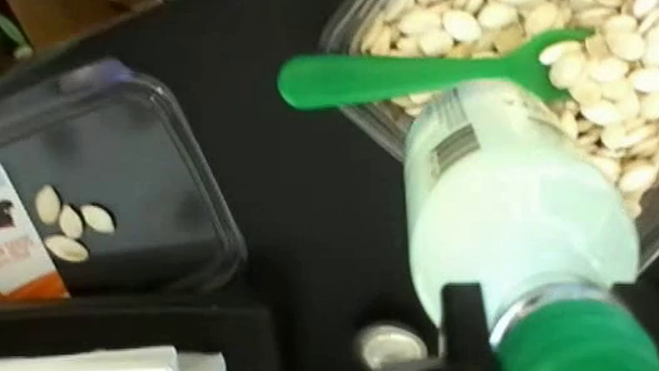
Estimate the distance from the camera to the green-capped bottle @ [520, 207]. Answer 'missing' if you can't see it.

19 cm.

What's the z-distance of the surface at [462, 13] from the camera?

42 cm.

